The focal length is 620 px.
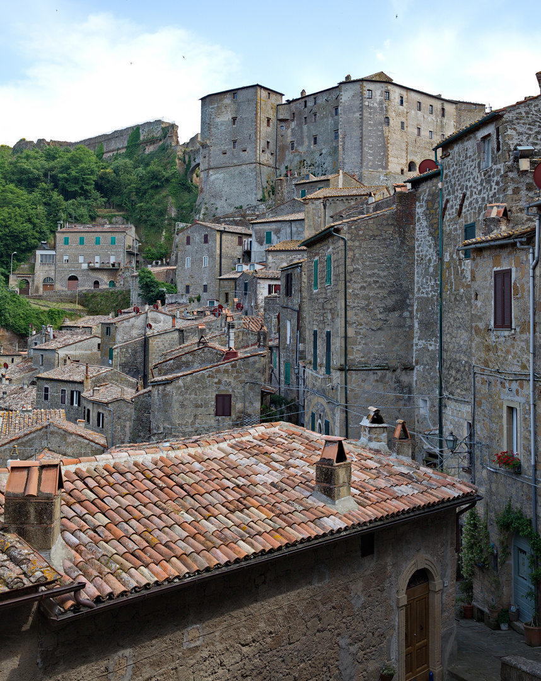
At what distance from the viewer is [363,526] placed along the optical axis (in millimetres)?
8414

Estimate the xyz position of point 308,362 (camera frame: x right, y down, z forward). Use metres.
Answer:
(1.45, 0.84, 24.02)

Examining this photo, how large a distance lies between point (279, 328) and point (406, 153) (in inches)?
1754

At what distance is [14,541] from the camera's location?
6.10m

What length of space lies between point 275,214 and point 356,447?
1825 inches

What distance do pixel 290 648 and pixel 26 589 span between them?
12.9 ft

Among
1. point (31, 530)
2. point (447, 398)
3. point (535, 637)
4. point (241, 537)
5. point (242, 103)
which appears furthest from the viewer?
point (242, 103)

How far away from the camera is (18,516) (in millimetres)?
6285

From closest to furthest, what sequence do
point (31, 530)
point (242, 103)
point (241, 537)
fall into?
point (31, 530) < point (241, 537) < point (242, 103)

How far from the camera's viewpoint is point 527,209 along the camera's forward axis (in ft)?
43.1

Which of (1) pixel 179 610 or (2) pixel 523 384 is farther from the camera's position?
(2) pixel 523 384

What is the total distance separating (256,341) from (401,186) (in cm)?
1333

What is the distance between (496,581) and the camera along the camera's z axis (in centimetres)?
1385

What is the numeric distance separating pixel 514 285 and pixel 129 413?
20.1 metres

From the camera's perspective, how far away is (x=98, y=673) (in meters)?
6.34

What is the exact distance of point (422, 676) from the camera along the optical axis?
32.9ft

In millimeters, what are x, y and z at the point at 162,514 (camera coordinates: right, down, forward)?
(-1327, 2144, 7668)

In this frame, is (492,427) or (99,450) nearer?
(492,427)

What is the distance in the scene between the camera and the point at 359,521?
8359mm

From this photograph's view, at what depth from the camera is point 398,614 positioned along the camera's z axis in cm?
951

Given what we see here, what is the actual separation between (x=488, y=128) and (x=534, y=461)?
27.9 ft

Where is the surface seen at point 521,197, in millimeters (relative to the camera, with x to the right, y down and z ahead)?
(6127, -3491, 15188)
